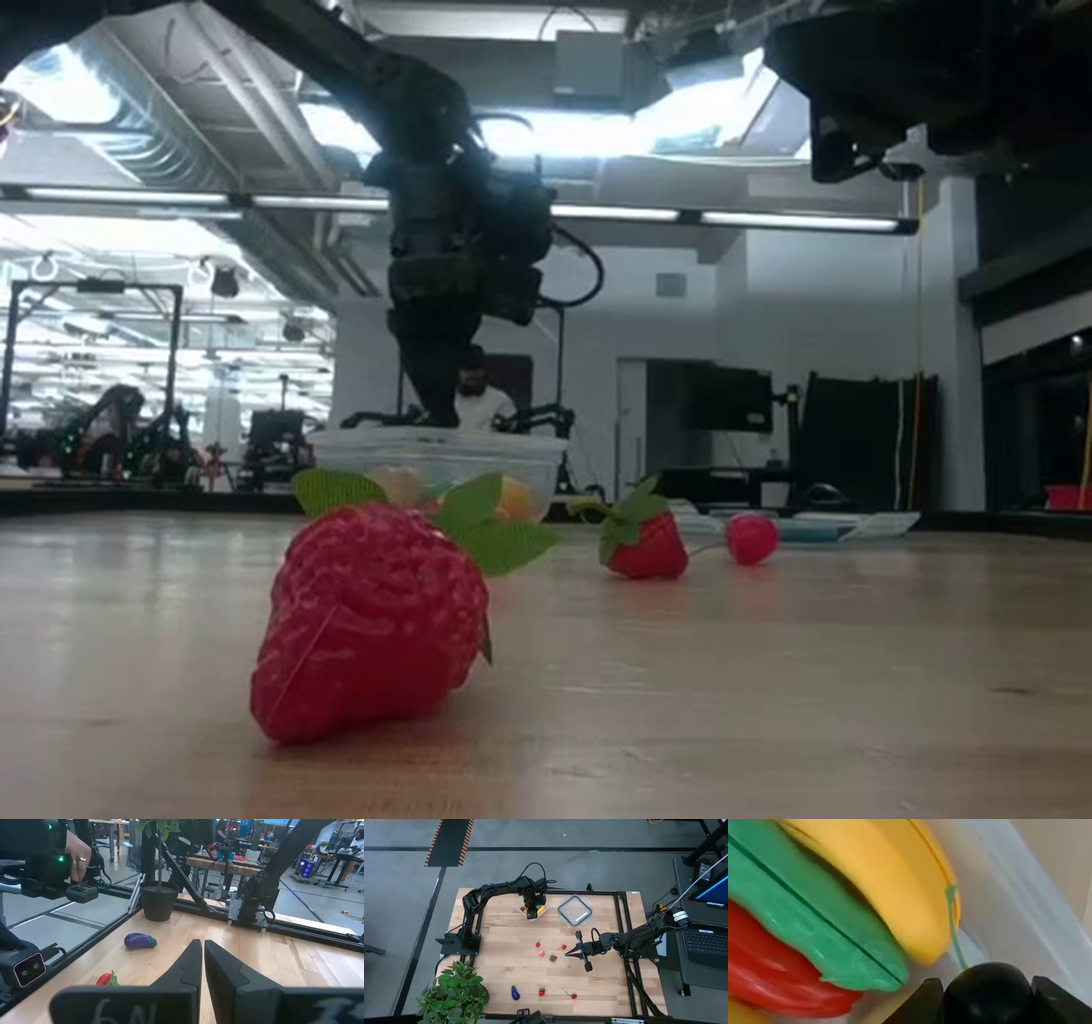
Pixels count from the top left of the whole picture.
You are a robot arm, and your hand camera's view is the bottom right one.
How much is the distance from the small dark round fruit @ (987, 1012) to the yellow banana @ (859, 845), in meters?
0.074 meters
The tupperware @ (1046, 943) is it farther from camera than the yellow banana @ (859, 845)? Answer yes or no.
yes
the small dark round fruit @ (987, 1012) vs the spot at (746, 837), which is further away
the spot at (746, 837)
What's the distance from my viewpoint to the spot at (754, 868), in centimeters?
13.6 centimeters
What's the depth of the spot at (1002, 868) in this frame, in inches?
6.8 inches
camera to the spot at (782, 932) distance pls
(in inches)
5.6 inches
